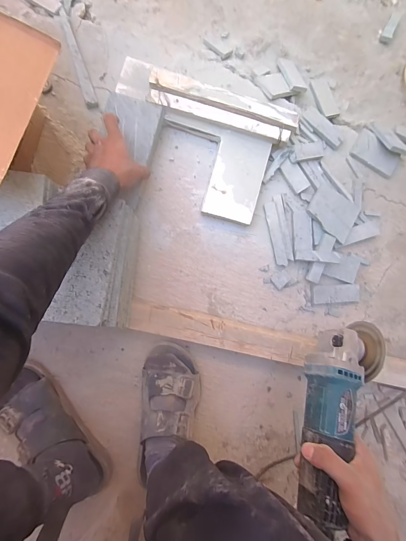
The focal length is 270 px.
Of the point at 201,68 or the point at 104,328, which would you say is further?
the point at 201,68

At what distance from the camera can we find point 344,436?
1.125ft

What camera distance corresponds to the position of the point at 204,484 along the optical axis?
0.258m

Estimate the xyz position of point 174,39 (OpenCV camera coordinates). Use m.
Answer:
(-0.064, -0.515, 0.611)

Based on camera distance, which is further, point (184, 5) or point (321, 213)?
point (184, 5)

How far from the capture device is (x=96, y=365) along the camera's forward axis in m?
0.517

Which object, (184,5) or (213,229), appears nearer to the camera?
(213,229)

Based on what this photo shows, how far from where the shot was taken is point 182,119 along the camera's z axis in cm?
53.1

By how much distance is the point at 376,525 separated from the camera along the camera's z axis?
28.9 cm

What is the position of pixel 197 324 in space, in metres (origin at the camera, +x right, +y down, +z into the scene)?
(-0.010, 0.099, 0.505)

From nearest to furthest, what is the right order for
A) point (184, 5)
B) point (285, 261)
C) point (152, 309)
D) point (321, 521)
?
1. point (321, 521)
2. point (152, 309)
3. point (285, 261)
4. point (184, 5)

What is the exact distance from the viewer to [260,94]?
22.73 inches

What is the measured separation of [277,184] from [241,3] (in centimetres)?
46.4

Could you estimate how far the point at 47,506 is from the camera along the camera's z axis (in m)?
0.370

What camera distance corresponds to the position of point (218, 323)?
1.677 ft

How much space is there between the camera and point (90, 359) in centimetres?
51.7

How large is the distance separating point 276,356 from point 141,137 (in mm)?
481

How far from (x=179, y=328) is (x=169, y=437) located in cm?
17.5

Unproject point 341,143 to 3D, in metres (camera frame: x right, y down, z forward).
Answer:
(0.292, -0.268, 0.578)

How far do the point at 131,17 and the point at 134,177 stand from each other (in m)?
0.459

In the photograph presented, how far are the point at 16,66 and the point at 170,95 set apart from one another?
26.2cm

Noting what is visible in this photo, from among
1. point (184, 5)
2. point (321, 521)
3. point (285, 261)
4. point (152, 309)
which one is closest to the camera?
point (321, 521)

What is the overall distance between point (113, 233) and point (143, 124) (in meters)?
0.232
